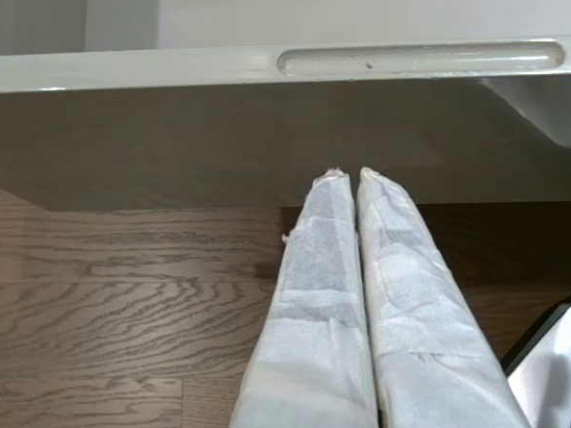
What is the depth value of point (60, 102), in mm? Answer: 298 millimetres.
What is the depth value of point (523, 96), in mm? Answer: 289 millimetres.
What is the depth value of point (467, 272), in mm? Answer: 824 millimetres.
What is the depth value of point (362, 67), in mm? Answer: 277 millimetres.
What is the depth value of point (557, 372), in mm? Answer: 577 millimetres.
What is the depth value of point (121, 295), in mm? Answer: 892 millimetres.
